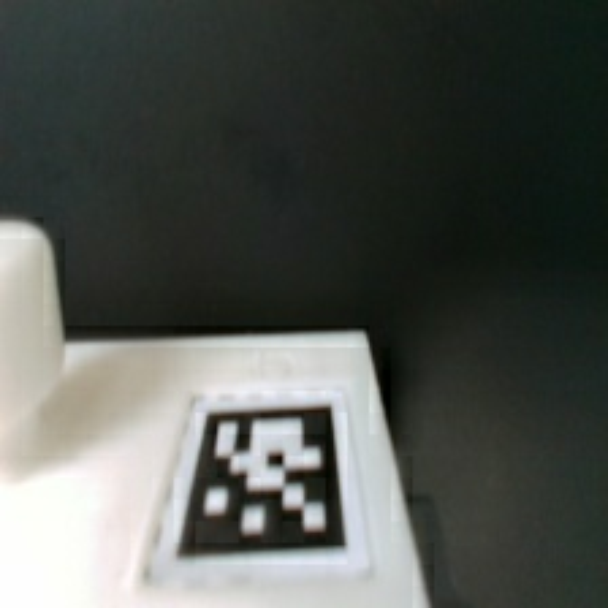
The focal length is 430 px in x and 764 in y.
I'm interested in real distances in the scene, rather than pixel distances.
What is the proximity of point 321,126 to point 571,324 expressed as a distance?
0.058 meters

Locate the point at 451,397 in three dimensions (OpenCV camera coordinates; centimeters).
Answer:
(3.2, 1.2, 9.4)

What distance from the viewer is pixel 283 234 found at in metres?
0.089

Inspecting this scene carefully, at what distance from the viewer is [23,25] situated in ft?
0.274

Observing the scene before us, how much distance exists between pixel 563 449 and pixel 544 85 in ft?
0.149

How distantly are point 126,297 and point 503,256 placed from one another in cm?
8.0

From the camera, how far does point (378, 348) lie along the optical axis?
93 mm

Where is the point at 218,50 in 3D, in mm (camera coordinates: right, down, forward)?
(-17, -27, 83)

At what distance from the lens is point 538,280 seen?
8.9 cm

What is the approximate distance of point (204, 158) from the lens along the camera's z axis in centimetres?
8.7

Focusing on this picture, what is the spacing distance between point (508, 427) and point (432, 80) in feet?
0.153

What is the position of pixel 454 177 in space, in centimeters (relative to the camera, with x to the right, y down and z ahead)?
(2.9, -1.4, 8.6)

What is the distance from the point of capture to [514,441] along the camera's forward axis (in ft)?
0.315

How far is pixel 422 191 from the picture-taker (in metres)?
0.086

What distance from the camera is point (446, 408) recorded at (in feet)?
0.312

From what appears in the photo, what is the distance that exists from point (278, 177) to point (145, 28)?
30mm

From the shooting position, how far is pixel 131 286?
0.092 metres

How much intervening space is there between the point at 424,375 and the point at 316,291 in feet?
0.086
